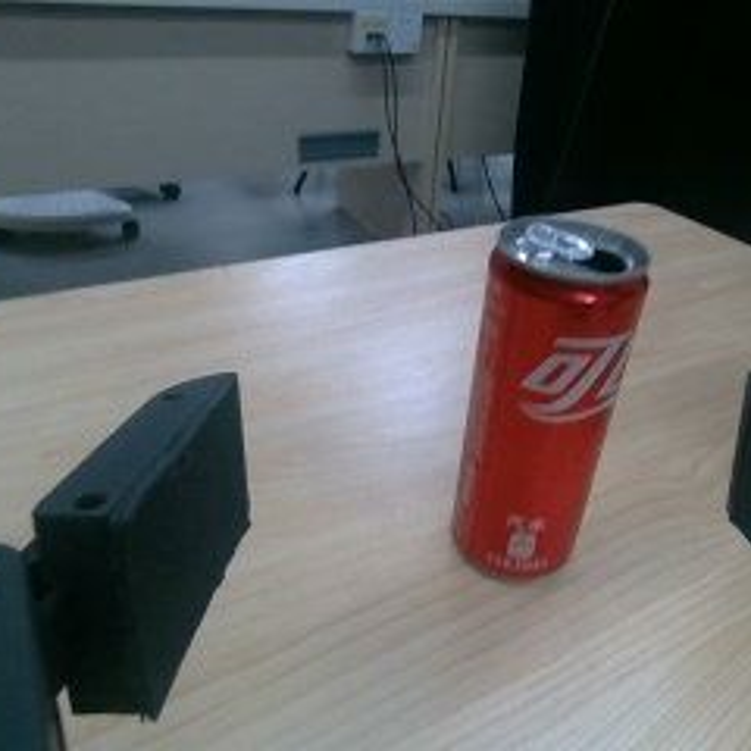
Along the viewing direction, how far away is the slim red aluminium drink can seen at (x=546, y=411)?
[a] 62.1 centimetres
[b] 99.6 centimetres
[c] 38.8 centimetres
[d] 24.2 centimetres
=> [d]
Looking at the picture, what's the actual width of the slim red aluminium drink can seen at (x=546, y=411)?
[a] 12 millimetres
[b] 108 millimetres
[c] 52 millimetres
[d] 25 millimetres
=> [c]
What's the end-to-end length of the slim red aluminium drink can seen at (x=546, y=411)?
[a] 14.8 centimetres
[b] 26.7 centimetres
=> [a]
